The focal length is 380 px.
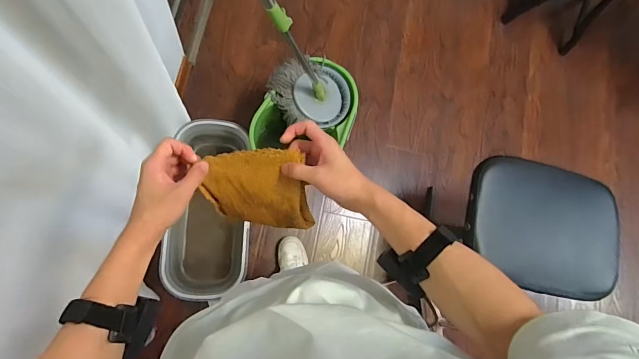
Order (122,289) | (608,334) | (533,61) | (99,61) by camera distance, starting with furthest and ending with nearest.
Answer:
(533,61) → (99,61) → (122,289) → (608,334)

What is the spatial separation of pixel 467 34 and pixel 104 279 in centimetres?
167.8

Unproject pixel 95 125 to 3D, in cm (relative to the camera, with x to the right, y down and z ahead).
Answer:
(-40.8, -9.8, 69.8)

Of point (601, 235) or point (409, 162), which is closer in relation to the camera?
point (601, 235)

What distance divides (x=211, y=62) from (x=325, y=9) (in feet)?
1.64

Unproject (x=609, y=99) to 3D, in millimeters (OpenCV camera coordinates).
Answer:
(1270, -353, 1681)

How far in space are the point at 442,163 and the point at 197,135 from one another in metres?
0.94

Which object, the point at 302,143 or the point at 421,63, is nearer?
the point at 302,143

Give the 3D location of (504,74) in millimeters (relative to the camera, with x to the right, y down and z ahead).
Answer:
(786, -446, 1632)

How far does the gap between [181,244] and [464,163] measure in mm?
1113

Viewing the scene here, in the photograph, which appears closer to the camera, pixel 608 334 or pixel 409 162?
pixel 608 334

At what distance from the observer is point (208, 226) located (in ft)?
5.64

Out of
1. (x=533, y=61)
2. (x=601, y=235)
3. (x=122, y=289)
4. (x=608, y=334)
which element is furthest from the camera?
(x=533, y=61)

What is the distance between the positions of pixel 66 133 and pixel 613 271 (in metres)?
1.38

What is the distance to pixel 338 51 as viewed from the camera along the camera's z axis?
59.55 inches

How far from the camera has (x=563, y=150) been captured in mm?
1642

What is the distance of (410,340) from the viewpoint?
1.159ft

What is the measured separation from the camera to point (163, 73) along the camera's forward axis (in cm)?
82.6

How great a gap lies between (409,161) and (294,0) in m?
0.78

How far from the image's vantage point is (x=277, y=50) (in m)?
1.50

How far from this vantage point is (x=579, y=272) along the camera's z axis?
1.09m

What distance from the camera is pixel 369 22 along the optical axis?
156.2cm

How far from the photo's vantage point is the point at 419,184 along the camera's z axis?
1.51 meters
